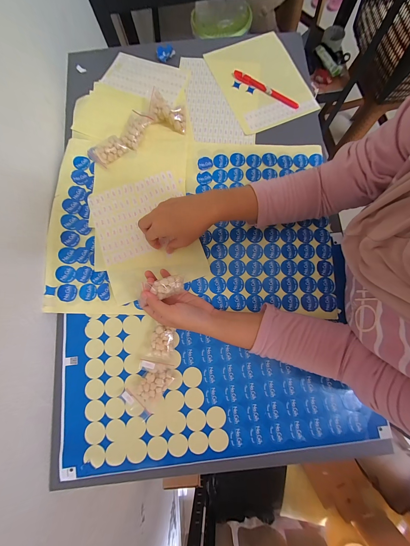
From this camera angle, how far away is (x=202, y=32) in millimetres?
764

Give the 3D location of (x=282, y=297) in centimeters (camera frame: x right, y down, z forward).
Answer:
(12.9, 4.1, 34.4)

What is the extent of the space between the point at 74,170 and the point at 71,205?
0.07m

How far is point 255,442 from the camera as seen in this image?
304 mm

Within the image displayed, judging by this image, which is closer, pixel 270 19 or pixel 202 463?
pixel 202 463

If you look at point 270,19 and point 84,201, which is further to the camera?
point 270,19

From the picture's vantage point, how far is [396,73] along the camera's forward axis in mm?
731

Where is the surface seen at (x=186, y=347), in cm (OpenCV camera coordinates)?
(-2.9, 11.9, 32.9)

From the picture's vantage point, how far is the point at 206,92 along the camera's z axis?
1.356 feet

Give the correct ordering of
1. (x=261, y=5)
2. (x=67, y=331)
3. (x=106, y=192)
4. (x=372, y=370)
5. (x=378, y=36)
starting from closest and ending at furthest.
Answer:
(x=372, y=370)
(x=67, y=331)
(x=106, y=192)
(x=378, y=36)
(x=261, y=5)

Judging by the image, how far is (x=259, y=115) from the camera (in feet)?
1.33

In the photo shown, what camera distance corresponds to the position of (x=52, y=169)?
1.165 ft

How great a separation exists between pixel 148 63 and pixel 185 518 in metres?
1.92

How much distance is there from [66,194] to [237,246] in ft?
1.03

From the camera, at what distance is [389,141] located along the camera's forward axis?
21.9 centimetres

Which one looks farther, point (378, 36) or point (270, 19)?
point (270, 19)

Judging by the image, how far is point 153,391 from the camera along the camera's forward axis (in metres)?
0.30

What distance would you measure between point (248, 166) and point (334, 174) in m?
0.16

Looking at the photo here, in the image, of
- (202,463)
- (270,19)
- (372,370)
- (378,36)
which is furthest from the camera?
(270,19)

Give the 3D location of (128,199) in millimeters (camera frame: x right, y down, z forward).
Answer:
(-137, -132, 368)

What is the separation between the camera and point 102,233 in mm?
358

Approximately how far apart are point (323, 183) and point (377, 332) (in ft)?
0.68

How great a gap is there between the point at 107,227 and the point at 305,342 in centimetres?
36.1
